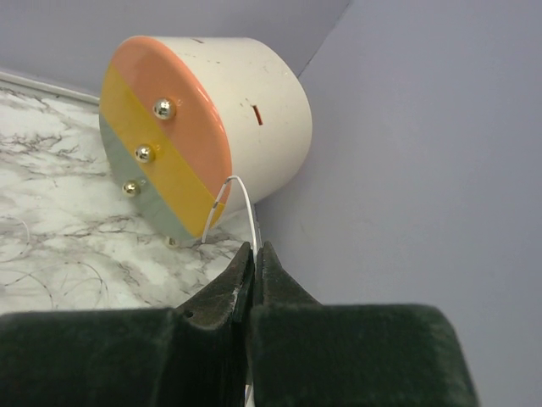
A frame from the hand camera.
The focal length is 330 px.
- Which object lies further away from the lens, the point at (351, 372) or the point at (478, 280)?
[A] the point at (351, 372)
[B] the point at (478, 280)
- [B] the point at (478, 280)
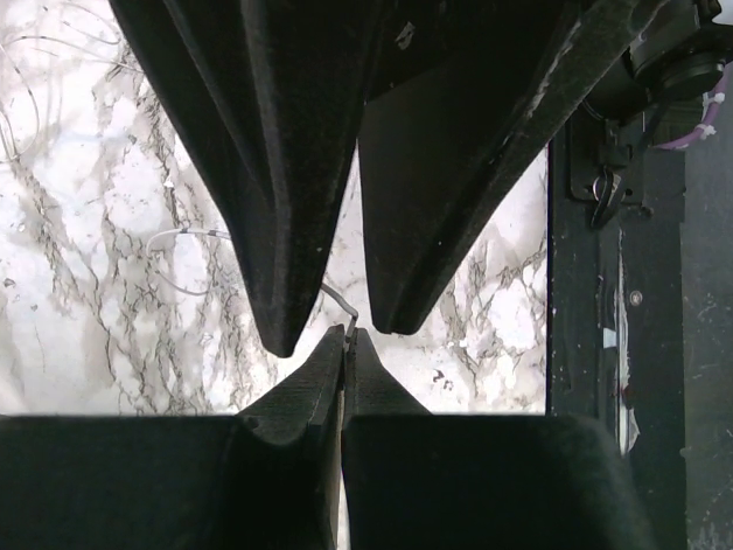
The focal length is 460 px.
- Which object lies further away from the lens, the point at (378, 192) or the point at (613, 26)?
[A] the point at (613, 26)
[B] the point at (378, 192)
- [B] the point at (378, 192)
